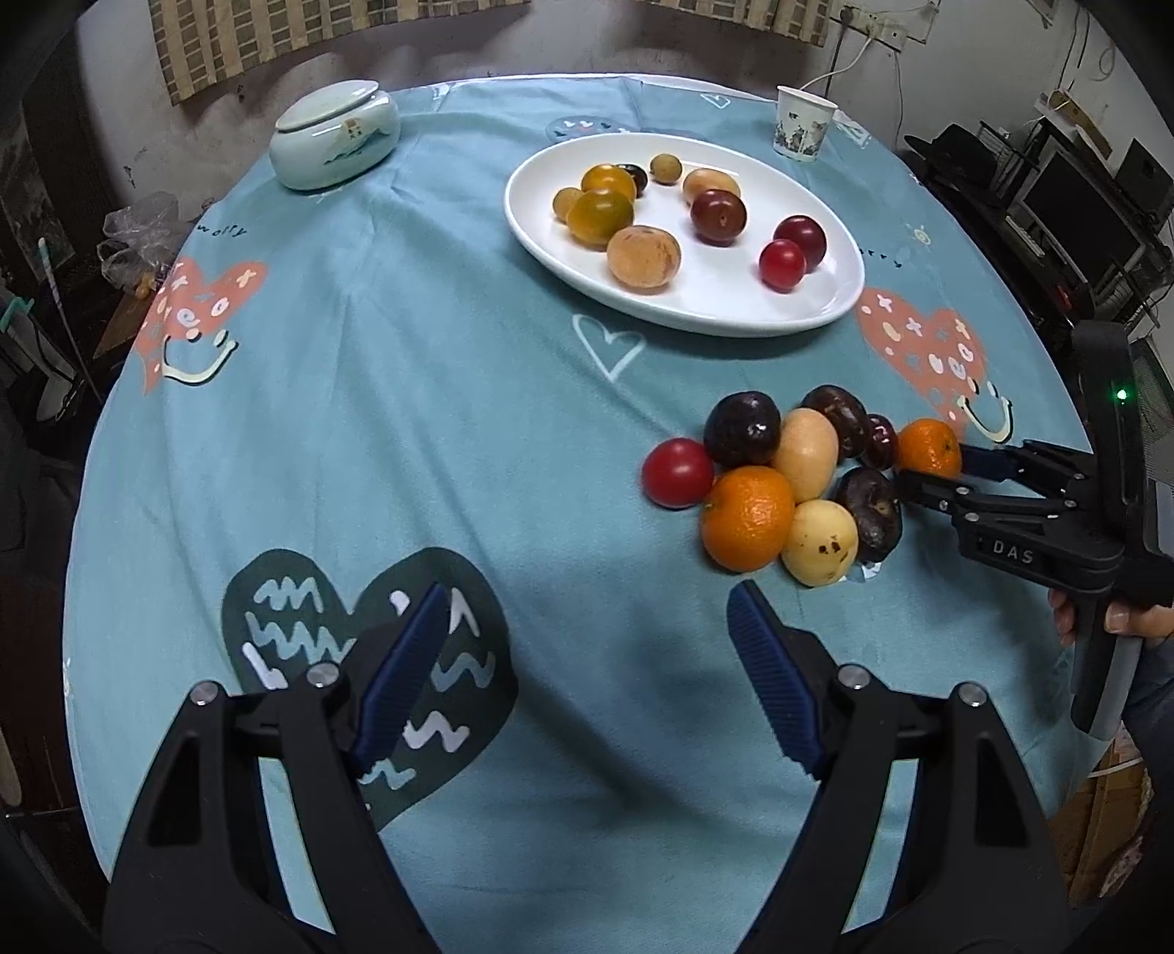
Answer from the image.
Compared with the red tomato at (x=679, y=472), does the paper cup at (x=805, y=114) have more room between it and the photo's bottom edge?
yes
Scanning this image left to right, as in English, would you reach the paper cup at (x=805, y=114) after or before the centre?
after
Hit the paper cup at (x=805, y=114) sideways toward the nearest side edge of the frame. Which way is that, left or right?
right
